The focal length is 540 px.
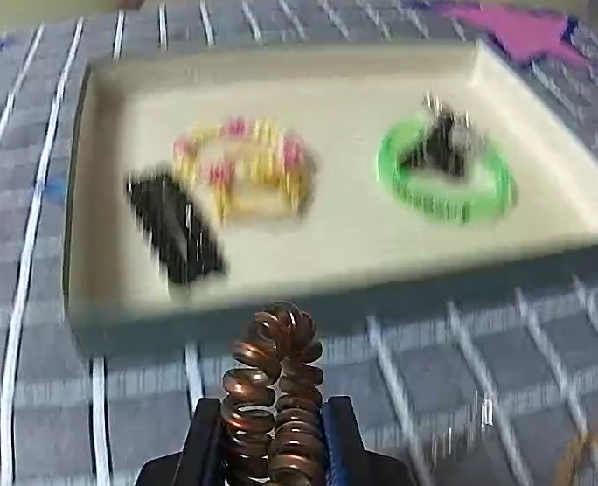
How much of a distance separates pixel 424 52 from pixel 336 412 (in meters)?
0.336

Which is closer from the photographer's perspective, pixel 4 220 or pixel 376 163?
pixel 4 220

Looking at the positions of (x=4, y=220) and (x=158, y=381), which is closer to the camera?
(x=158, y=381)

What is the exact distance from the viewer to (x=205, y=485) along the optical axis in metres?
0.080

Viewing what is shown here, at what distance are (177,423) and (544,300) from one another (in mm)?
182

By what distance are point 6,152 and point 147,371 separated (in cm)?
19.4

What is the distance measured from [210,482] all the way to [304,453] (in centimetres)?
2.2

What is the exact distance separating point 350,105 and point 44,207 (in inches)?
8.09

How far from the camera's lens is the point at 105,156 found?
296 mm

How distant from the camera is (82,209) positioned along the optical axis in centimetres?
24.2

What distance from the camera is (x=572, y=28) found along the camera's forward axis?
54.2 centimetres

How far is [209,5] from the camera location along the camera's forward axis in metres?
0.482

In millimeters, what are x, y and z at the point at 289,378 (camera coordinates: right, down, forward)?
(-2, 28, 111)

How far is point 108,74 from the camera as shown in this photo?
0.329 meters

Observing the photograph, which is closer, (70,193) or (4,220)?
(70,193)

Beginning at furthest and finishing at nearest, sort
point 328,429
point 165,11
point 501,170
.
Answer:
point 165,11
point 501,170
point 328,429

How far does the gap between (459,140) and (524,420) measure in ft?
0.579

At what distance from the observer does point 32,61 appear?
39.8 centimetres

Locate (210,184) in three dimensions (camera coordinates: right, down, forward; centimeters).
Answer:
(-4.6, -3.0, 27.6)

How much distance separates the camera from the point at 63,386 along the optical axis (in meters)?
0.199

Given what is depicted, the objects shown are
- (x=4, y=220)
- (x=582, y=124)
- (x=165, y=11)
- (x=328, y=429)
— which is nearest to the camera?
(x=328, y=429)

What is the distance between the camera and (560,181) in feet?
1.037

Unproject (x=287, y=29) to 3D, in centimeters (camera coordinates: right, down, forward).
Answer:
(-0.9, -18.6, 44.4)
